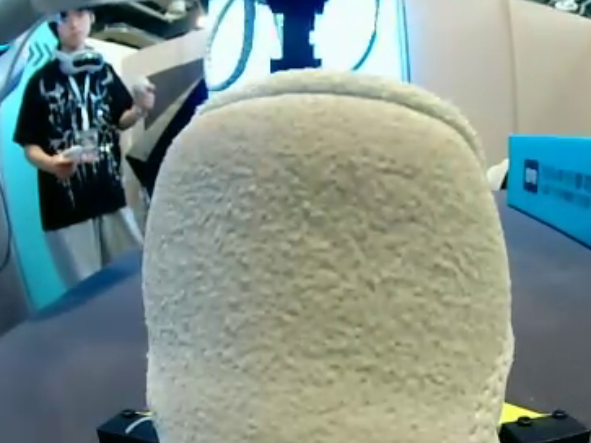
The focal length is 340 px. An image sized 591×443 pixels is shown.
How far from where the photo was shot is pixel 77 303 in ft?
0.983

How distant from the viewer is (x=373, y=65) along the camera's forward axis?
166.9 cm

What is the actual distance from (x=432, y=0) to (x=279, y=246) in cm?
221.1

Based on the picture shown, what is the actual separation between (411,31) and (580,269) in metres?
1.891

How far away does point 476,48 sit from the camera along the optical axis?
5.333 feet

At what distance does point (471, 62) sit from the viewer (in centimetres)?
165.5

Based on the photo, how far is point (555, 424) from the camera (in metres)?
0.055

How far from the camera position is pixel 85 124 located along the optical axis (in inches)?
42.46

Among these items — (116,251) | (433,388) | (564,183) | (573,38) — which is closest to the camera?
(433,388)

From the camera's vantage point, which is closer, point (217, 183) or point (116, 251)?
point (217, 183)

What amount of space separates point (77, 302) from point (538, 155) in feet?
2.188

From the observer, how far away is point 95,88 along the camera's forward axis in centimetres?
109.9

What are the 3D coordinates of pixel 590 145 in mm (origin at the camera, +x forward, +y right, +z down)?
(304, 357, -113)

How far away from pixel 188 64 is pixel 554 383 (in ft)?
8.620

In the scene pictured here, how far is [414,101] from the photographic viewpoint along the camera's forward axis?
0.052 metres

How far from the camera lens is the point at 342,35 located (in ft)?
5.299

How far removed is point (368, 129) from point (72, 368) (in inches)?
9.68

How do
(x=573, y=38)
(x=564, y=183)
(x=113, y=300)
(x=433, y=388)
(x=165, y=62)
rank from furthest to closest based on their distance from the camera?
(x=165, y=62) > (x=573, y=38) > (x=564, y=183) > (x=113, y=300) > (x=433, y=388)

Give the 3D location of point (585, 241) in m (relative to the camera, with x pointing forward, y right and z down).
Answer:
(0.322, 0.365, 0.012)

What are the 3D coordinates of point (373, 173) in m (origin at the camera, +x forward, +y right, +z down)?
(0.048, 0.011, -0.007)

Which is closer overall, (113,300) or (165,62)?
(113,300)

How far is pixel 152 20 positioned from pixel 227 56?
199.4 cm
